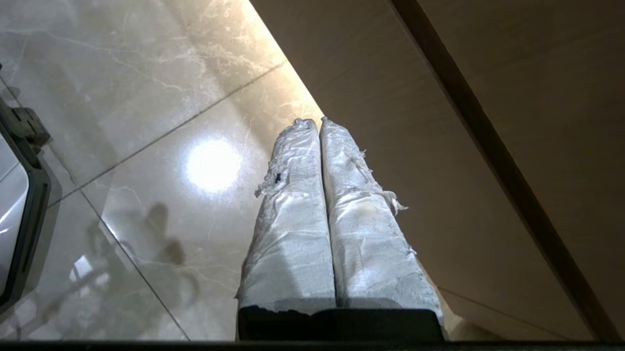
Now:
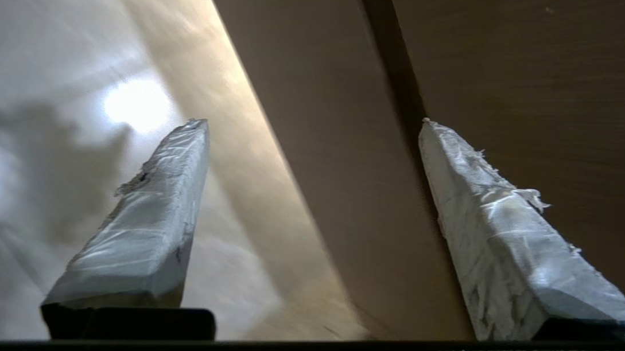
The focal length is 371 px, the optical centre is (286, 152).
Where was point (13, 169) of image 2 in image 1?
[134, 202]
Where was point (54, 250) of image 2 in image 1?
[170, 269]
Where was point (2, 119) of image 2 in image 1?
[123, 162]
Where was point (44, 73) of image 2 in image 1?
[149, 122]
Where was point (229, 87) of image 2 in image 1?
[295, 111]
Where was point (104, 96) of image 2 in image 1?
[195, 133]
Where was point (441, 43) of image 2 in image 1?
out of view
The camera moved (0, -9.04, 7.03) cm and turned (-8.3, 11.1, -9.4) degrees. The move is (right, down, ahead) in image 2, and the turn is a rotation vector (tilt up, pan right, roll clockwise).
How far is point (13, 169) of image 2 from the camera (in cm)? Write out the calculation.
In image 1: (134, 202)
Lens distortion: small
Corrected for the turn = (134, 202) rotated by (8.3, -11.1, 9.4) degrees = (40, 116)
Disparity in y = 116 - 169 = -53 px
Pixels from centre = 116 - 152 = -36 px
Depth = (focal length * move down - pixels from centre * move ahead) / disparity = (371 * (-9.04) - (-36) * 7.03) / (-53) = (-3353.84 - (-253.08)) / (-53) = -3100.76 / (-53) = 58.5 cm
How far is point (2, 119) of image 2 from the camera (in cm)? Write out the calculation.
In image 1: (123, 162)
Lens distortion: small
Corrected for the turn = (123, 162) rotated by (8.3, -11.1, 9.4) degrees = (31, 69)
Disparity in y = 69 - 119 = -50 px
Pixels from centre = 69 - 152 = -83 px
Depth = (focal length * move down - pixels from centre * move ahead) / disparity = (371 * (-9.04) - (-83) * 7.03) / (-50) = (-3353.84 - (-583.49)) / (-50) = -2770.35 / (-50) = 55.4 cm
